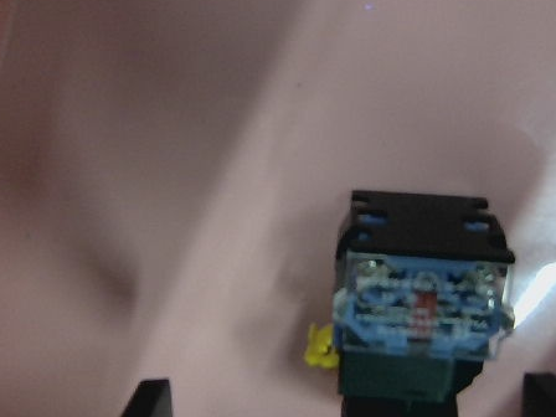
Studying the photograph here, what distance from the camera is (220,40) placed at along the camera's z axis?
126 millimetres

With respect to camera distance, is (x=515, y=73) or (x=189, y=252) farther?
(x=189, y=252)

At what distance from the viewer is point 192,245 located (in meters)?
0.151

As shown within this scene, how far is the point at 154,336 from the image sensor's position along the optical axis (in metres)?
0.166

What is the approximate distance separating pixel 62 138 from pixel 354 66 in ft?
0.236

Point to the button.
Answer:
(422, 318)

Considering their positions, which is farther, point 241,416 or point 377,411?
point 241,416

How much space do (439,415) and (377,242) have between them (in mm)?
43

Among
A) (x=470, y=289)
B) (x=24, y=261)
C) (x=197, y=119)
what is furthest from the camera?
(x=24, y=261)

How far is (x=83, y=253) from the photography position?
156mm

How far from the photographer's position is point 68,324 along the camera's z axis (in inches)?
6.58

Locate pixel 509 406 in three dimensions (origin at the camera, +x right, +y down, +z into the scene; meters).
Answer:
(0.066, 0.057, 0.165)

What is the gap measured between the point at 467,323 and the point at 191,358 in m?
0.084

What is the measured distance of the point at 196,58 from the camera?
12.8 cm

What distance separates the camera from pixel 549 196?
0.442 feet

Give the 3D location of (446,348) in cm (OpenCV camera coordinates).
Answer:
(3.5, 2.9, 12.0)

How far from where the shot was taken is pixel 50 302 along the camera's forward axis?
164 millimetres

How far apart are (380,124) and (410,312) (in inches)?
1.68
